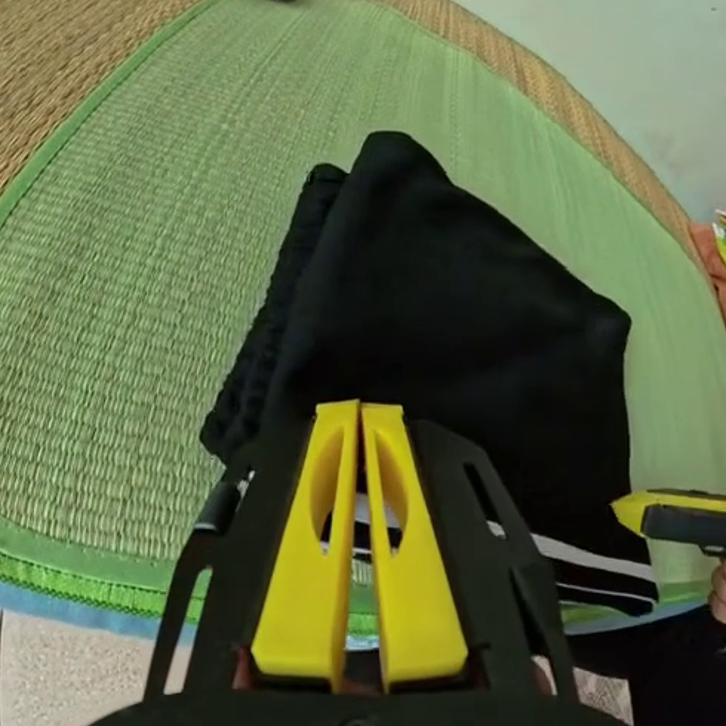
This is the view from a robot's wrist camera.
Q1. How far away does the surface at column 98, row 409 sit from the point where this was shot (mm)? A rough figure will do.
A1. 279

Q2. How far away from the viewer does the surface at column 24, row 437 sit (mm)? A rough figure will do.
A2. 242

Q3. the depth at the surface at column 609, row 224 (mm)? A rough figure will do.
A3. 891

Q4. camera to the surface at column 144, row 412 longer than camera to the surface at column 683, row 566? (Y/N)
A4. N

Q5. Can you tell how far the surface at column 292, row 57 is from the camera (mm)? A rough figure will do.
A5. 579

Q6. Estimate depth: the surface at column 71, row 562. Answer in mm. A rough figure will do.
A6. 227

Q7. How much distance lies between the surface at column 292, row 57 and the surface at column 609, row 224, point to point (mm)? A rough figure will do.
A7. 778

